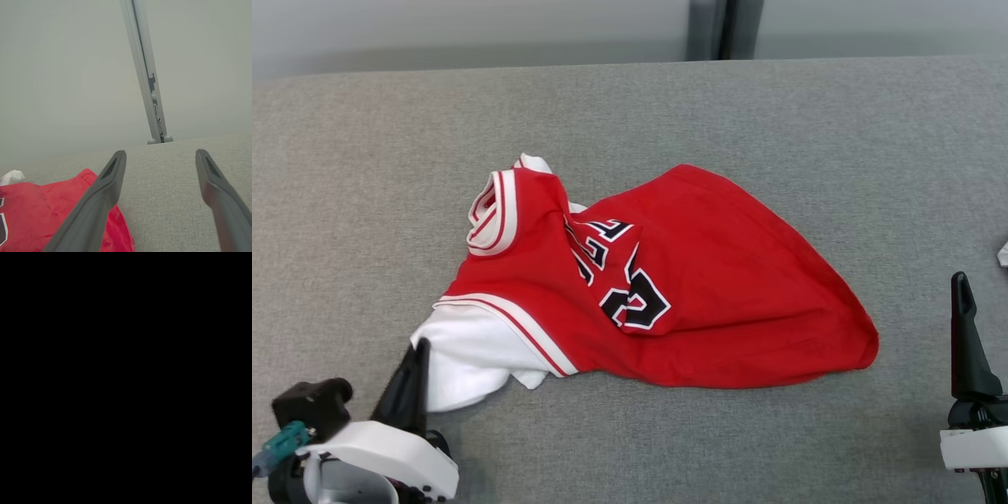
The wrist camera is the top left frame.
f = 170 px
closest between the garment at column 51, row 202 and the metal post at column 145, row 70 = the garment
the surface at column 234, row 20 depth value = 51.7 cm
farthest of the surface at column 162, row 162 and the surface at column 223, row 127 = the surface at column 223, row 127
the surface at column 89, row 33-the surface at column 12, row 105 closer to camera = the surface at column 89, row 33
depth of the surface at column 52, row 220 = 21.7 cm
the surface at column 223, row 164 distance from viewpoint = 28.1 cm
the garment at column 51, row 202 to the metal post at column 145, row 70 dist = 53.6 cm
